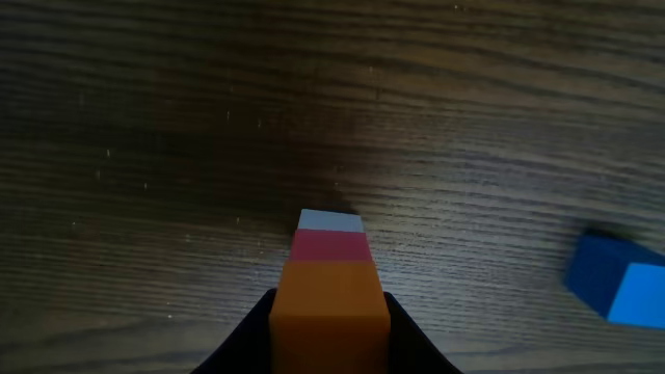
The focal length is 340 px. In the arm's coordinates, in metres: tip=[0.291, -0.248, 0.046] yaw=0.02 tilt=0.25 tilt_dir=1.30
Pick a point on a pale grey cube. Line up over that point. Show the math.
Pale grey cube: at (333, 220)
Spot straight below the gripper: (325, 312)
Gap right in the picture ~ 0.004 m
Gap up in the picture ~ 0.013 m
Picture right, in the arm's axes = (cos(yaw), sin(yaw)) = (cos(0.02), sin(0.02)) = (1.000, 0.020)
Picture up, in the arm's axes = (-sin(yaw), cos(yaw)) = (-0.020, 1.000)
Move = gap right * picture right + gap up * picture up = 0.004 * (1.000, 0.020) + 0.013 * (-0.020, 1.000) = (0.004, 0.013) m
Target = tip + move = (0.291, -0.248) + (0.004, 0.013) = (0.295, -0.235) m
Length of the move = sqrt(0.004**2 + 0.013**2) = 0.014 m
Lined up before moving (within 0.02 m)? 0.014 < 0.02, so yes
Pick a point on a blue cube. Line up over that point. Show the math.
Blue cube: at (618, 291)
Spot straight below the gripper: (325, 312)
Gap right in the picture ~ 0.114 m
Gap up in the picture ~ -0.011 m (measured in the arm's xy plane; from this camera angle, the point appears above the landing spot)
Picture right, in the arm's axes = (cos(yaw), sin(yaw)) = (cos(0.02), sin(0.02)) = (1.000, 0.020)
Picture up, in the arm's axes = (-sin(yaw), cos(yaw)) = (-0.020, 1.000)
Move = gap right * picture right + gap up * picture up = 0.114 * (1.000, 0.020) + (-0.011) * (-0.020, 1.000) = (0.114, -0.009) m
Target = tip + move = (0.291, -0.248) + (0.114, -0.009) = (0.405, -0.257) m
Length of the move = sqrt(0.114**2 + (-0.009)**2) = 0.114 m
Lined up before moving (within 0.02 m)? 0.114 >= 0.02, so no
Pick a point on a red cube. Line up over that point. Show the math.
Red cube: at (331, 246)
Spot straight below the gripper: (325, 312)
Gap right in the picture ~ 0.002 m
Gap up in the picture ~ 0.015 m
Picture right, in the arm's axes = (cos(yaw), sin(yaw)) = (cos(0.02), sin(0.02)) = (1.000, 0.020)
Picture up, in the arm's axes = (-sin(yaw), cos(yaw)) = (-0.020, 1.000)
Move = gap right * picture right + gap up * picture up = 0.002 * (1.000, 0.020) + 0.015 * (-0.020, 1.000) = (0.002, 0.015) m
Target = tip + move = (0.291, -0.248) + (0.002, 0.015) = (0.293, -0.233) m
Length of the move = sqrt(0.002**2 + 0.015**2) = 0.015 m
Lined up before moving (within 0.02 m)? 0.015 < 0.02, so yes
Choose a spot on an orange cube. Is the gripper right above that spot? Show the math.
Orange cube: at (329, 301)
Spot straight below the gripper: (325, 312)
Gap right in the picture ~ 0.001 m
Gap up in the picture ~ 0.014 m
Picture right, in the arm's axes = (cos(yaw), sin(yaw)) = (cos(0.02), sin(0.02)) = (1.000, 0.020)
Picture up, in the arm's axes = (-sin(yaw), cos(yaw)) = (-0.020, 1.000)
Move = gap right * picture right + gap up * picture up = 0.001 * (1.000, 0.020) + 0.014 * (-0.020, 1.000) = (0.001, 0.014) m
Target = tip + move = (0.291, -0.248) + (0.001, 0.014) = (0.292, -0.234) m
Length of the move = sqrt(0.001**2 + 0.014**2) = 0.014 m
Lined up (within 0.02 m)? 0.014 < 0.02, so yes
